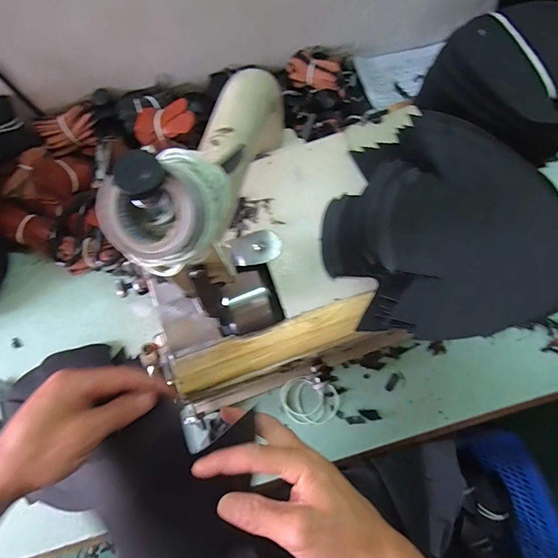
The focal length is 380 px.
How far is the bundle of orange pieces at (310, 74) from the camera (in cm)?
53.8
